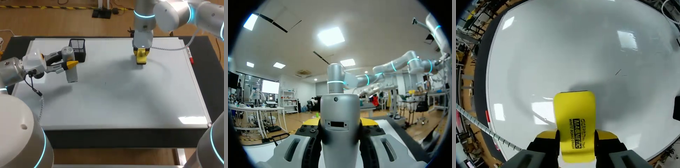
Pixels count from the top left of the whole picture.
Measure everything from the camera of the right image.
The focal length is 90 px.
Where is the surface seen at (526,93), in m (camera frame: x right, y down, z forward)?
(-0.082, 0.018, 0.162)

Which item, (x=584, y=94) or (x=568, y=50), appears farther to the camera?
(x=568, y=50)

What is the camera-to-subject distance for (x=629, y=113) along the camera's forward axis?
0.134 m

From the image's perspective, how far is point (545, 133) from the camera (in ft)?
0.278

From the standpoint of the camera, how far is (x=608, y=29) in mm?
150

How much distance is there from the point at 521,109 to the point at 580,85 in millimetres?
127

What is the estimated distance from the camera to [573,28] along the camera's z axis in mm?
160

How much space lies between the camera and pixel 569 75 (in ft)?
0.503

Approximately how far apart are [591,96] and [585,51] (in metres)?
0.095

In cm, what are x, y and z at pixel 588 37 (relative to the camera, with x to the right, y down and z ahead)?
(3.7, -9.2, 15.4)

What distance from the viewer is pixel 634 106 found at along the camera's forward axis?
0.133 m

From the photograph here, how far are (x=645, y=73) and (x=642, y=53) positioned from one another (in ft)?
0.155

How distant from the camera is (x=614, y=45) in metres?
0.147

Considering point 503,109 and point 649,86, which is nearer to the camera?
point 649,86

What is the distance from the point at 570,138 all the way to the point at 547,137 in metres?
0.030

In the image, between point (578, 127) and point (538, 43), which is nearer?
point (578, 127)

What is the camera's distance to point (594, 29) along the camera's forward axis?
0.154 meters
